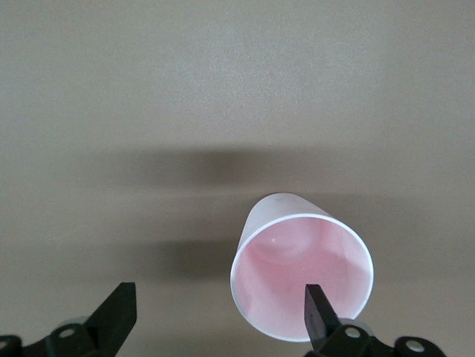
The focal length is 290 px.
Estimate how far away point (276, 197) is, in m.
0.21
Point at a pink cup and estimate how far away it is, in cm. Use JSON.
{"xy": [294, 245], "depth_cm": 23.0}
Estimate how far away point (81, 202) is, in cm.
22.4
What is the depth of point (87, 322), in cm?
11.5
